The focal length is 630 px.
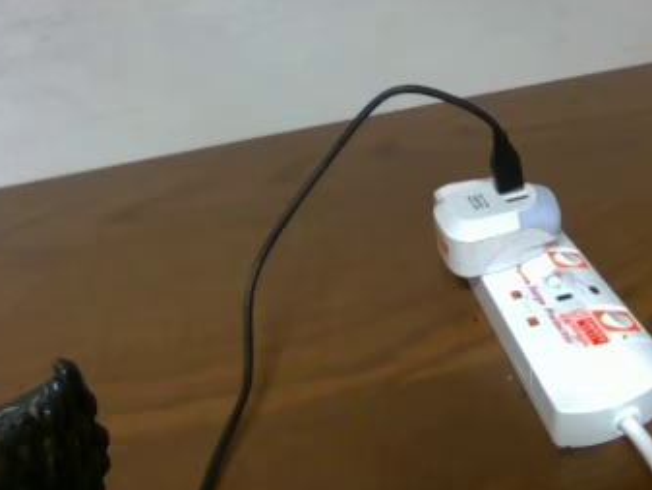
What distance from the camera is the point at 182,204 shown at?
53.8 cm

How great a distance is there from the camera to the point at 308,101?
60.9 cm

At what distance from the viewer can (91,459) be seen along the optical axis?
3.97 inches

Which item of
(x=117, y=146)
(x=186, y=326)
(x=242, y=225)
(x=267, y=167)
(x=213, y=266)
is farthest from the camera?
(x=117, y=146)

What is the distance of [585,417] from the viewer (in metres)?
0.26

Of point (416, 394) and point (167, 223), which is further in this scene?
point (167, 223)

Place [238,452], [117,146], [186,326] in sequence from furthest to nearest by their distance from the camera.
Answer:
[117,146]
[186,326]
[238,452]

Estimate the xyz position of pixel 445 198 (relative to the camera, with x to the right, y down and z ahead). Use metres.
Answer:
(0.069, -0.027, 0.354)

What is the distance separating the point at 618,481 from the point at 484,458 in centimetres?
5.7

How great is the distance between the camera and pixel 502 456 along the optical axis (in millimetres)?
278

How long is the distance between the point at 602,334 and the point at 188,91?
0.44m

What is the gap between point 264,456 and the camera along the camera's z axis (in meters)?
0.31

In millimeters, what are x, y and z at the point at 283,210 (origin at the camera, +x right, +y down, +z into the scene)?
(-32, -28, 498)

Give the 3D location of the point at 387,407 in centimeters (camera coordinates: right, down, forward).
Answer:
(3.2, 8.0, 31.5)

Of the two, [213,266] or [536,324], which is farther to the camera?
[213,266]

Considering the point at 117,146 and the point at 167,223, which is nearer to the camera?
the point at 167,223

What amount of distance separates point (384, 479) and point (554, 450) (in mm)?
77

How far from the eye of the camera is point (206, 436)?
32.6 cm

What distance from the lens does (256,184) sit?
54.1 cm

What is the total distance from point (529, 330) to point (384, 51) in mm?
365

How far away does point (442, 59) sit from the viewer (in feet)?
1.96

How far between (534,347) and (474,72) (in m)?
0.39

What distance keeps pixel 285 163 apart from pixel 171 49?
5.68 inches
